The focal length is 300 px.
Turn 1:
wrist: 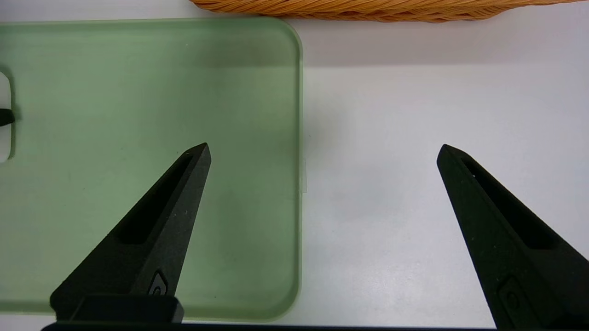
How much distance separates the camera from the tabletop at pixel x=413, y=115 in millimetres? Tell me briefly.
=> Somewhere near 280 millimetres.
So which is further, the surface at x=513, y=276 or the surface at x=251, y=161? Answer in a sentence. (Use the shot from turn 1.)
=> That would be the surface at x=251, y=161.
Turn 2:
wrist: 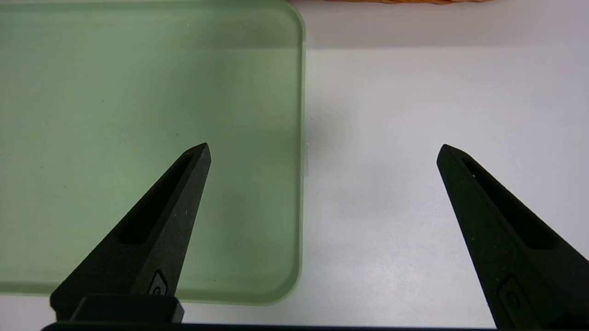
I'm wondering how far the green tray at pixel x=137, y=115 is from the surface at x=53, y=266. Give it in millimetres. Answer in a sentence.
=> The distance is about 159 millimetres.
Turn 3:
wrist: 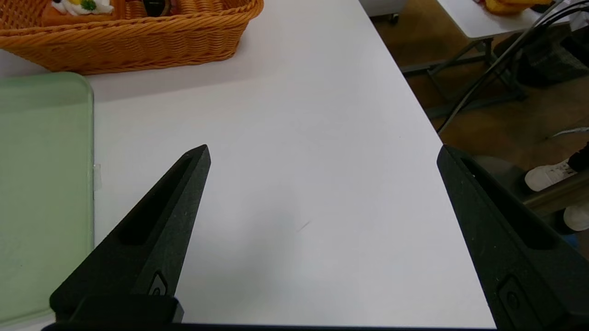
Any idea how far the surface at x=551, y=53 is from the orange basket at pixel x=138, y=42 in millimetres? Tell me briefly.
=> Close to 1755 millimetres.
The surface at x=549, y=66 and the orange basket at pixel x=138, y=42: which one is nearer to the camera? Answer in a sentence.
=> That's the orange basket at pixel x=138, y=42.
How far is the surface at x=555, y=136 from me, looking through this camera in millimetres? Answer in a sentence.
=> The surface at x=555, y=136 sits about 1482 millimetres away.
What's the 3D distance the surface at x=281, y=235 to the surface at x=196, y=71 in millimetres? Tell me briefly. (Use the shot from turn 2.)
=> Close to 174 millimetres.
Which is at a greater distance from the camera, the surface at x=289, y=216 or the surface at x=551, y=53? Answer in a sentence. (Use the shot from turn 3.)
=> The surface at x=551, y=53 is the farther one.
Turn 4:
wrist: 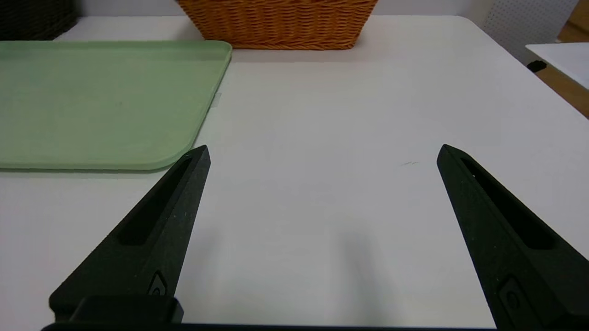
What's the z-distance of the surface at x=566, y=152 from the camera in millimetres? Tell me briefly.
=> Roughly 267 millimetres.
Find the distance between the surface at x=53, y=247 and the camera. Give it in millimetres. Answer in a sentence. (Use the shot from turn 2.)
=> It's 275 millimetres away.
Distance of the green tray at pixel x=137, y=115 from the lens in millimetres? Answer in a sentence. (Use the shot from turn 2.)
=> The camera is 282 millimetres from the green tray at pixel x=137, y=115.
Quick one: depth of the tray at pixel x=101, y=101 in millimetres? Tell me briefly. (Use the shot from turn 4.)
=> Estimated at 328 millimetres.
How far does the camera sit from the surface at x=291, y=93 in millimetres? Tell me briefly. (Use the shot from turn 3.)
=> Somewhere near 398 millimetres.
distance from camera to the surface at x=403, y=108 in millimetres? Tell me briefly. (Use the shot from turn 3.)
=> Close to 406 millimetres.
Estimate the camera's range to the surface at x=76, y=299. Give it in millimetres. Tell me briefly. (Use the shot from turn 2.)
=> Close to 63 millimetres.
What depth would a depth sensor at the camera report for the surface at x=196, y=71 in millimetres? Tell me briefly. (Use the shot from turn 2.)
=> 285 millimetres, roughly.
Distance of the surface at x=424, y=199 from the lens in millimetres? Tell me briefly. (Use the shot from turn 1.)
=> 271 millimetres or so.
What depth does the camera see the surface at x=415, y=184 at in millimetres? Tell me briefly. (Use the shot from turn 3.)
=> 347 millimetres, roughly.
